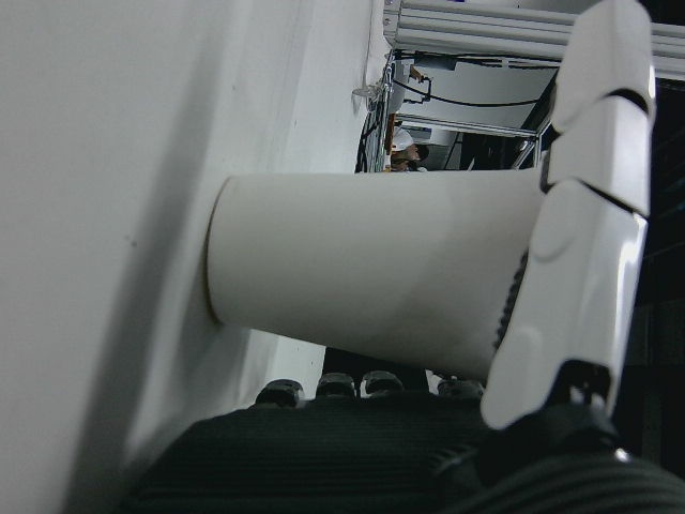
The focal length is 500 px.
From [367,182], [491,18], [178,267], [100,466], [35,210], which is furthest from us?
[491,18]

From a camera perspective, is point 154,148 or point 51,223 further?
point 154,148

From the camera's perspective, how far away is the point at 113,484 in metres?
0.113

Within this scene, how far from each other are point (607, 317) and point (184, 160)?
10.2 cm

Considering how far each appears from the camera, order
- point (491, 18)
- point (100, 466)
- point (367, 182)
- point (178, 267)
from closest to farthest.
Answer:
point (100, 466) → point (178, 267) → point (367, 182) → point (491, 18)

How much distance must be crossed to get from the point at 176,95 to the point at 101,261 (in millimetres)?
45

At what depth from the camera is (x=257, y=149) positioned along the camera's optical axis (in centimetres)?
19.2

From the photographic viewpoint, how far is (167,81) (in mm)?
112

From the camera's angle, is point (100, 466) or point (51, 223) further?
point (100, 466)

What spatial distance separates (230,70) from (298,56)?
0.098 metres

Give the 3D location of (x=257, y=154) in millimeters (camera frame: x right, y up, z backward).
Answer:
(-33, 41, -193)

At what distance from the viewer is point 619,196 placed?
3.16 inches

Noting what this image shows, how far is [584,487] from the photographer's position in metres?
0.066

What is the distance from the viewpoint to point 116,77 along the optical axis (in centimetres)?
9.2

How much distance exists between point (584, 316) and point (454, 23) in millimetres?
650

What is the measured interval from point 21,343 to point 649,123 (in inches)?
4.45

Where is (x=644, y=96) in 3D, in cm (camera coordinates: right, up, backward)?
(5.4, 2.9, -8.8)

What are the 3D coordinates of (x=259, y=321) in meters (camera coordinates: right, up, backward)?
(-0.027, -0.019, -0.157)

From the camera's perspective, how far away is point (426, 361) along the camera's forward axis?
14.6 cm

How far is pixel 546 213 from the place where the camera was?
3.35 inches

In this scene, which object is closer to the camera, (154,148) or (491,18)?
(154,148)

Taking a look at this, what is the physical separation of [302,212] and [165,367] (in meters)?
0.058

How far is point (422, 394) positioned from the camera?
0.124m
